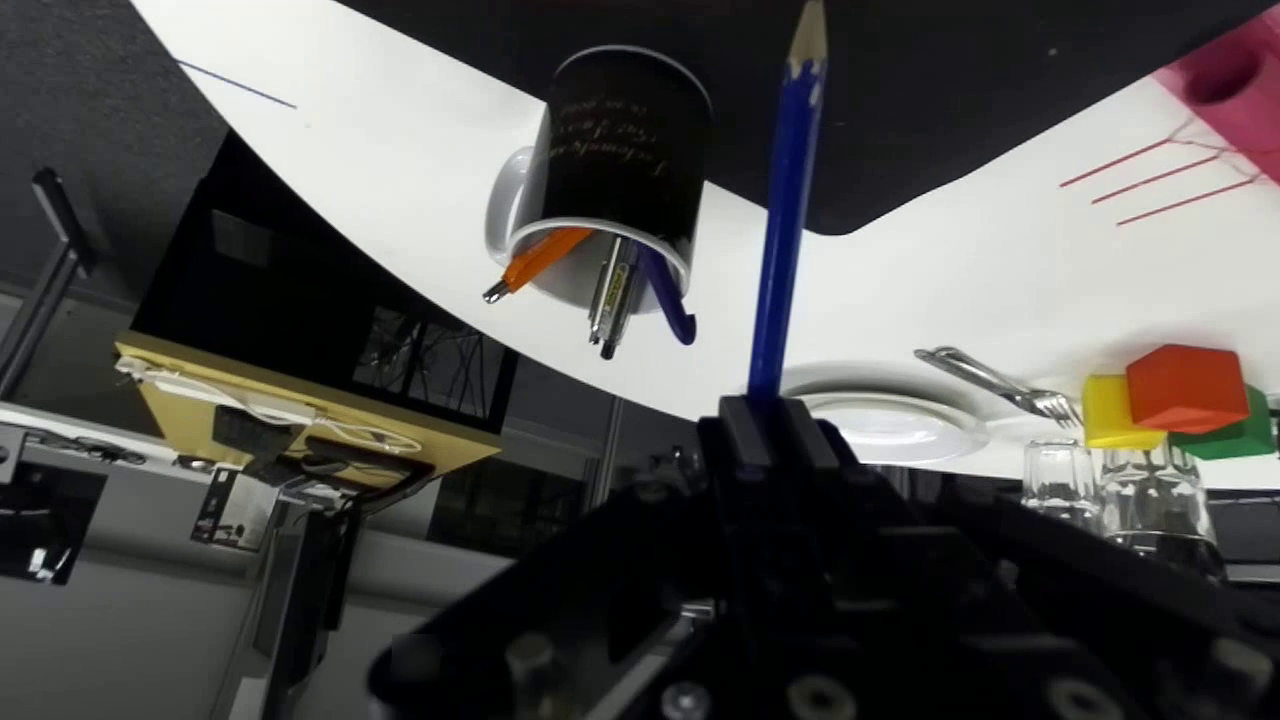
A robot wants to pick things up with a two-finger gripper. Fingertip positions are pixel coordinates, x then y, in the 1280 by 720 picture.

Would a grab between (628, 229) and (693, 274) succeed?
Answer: No

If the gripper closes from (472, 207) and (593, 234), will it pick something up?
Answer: Yes

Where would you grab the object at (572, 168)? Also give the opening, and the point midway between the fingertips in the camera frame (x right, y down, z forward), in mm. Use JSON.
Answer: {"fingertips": [[606, 264], [707, 211]], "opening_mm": 74, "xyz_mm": [10, -54, 313]}

